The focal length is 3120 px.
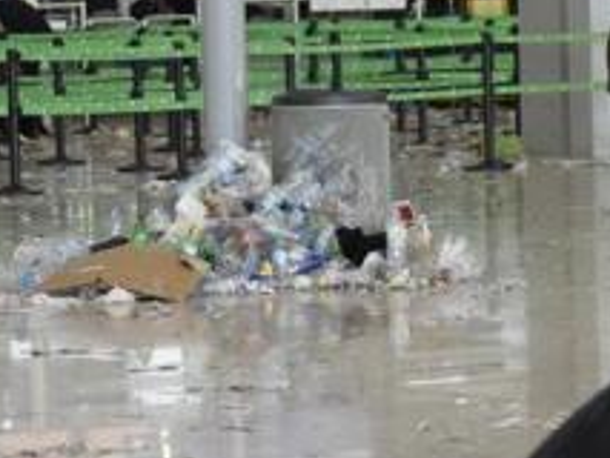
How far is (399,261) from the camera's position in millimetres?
14995

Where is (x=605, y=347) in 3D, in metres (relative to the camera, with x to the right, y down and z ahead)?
(1.17, 0.46, 12.15)

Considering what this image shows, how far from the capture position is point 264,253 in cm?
1474

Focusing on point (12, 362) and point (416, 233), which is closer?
point (12, 362)

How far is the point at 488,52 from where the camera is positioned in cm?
2298

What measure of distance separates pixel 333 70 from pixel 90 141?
3154 mm

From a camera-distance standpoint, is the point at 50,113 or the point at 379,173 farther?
the point at 50,113

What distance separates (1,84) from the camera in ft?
81.8

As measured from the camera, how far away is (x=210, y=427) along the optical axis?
33.7 feet

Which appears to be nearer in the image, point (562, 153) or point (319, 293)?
point (319, 293)

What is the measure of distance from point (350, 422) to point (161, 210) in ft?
17.3

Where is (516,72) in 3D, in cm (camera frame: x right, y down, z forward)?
(173, -128, 2548)

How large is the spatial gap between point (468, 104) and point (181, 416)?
20487 mm

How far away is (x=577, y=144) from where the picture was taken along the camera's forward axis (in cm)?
2348

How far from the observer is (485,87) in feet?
75.2

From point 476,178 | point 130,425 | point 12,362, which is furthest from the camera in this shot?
point 476,178

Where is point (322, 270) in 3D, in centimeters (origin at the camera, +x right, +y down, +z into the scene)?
(8, 20, 1476)

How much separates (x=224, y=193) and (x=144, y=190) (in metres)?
7.00

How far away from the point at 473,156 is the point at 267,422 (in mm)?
14151

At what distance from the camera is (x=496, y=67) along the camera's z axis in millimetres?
28292

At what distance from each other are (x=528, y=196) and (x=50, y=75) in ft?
20.2

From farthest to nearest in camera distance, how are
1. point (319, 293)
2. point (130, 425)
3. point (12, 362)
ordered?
point (319, 293), point (12, 362), point (130, 425)

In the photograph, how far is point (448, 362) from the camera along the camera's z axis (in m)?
11.8
